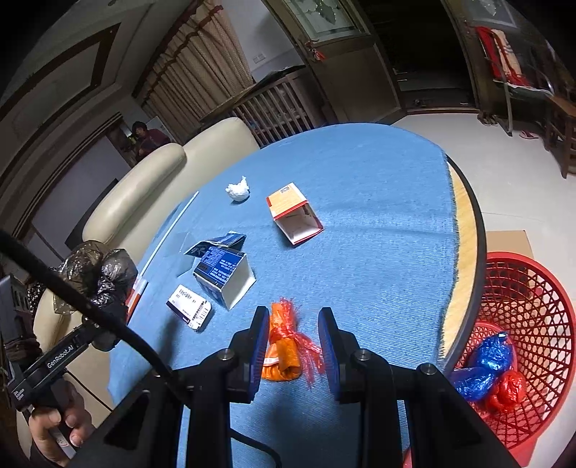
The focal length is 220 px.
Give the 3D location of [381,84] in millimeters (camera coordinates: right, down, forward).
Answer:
(858, -1623, 1529)

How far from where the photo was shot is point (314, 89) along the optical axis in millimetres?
1678

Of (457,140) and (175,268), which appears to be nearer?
(175,268)

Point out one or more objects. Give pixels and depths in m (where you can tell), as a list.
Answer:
- blue tablecloth (378,216): 0.255 m
- orange wrapper (283,342): 0.173 m
- red basket (533,324)

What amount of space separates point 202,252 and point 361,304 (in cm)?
25.4

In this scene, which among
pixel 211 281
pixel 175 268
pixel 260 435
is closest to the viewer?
pixel 260 435

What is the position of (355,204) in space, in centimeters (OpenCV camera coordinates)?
(8.9, -6.8, 29.2)

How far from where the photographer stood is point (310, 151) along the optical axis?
0.502 meters

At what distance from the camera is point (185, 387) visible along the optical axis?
63 millimetres

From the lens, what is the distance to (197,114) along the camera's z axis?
2.965 m

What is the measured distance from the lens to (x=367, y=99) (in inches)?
62.29

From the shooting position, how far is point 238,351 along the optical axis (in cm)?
7.9

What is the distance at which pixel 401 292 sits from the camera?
0.182 metres

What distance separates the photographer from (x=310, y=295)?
23.1 cm

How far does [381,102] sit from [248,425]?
2.374 metres

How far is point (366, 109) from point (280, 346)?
7.000 ft

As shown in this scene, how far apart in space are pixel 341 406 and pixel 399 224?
0.198 m

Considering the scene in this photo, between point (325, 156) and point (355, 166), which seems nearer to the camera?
point (355, 166)
